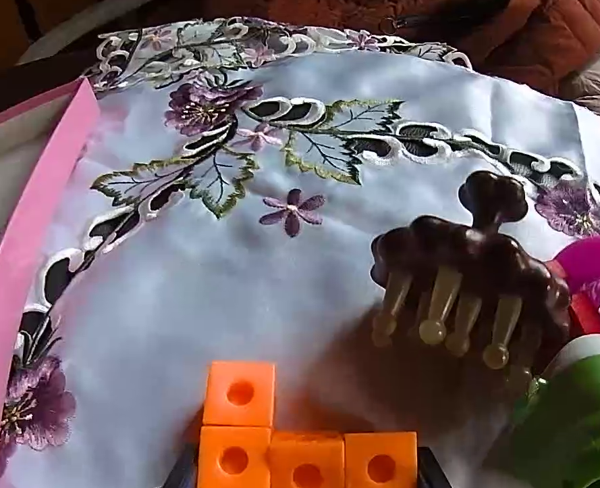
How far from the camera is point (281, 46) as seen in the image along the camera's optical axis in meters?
0.307

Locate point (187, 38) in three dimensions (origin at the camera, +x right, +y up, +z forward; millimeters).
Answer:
(-91, 176, 309)

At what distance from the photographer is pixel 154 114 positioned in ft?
0.822

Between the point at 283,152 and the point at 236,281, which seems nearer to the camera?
the point at 236,281

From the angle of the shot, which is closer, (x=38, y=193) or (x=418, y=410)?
(x=418, y=410)

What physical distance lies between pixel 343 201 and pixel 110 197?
120 mm

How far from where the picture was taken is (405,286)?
0.365 ft

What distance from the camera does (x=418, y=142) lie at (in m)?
0.215

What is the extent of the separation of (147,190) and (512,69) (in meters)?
0.426

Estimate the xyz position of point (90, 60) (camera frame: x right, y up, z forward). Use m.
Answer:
(-0.214, 0.206, 0.368)

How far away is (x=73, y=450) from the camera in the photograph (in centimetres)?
11.2

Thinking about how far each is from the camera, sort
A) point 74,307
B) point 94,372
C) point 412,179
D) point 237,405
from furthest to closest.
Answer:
point 412,179 > point 74,307 > point 94,372 > point 237,405

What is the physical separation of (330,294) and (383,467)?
0.070 metres

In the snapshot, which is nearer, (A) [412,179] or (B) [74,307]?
(B) [74,307]

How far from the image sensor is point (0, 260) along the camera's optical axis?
13.5cm

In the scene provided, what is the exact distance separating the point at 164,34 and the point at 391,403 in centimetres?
33.4

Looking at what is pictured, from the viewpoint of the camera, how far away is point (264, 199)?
184 millimetres

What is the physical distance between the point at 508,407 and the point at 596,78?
1.563 ft

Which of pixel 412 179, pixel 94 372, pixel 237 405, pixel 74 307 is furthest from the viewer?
pixel 412 179

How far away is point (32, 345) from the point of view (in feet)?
0.477

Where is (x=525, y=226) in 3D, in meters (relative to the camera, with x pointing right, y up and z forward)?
(0.106, 0.014, 0.177)

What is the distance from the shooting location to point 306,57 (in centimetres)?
29.4

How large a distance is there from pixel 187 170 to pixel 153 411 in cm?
12.4
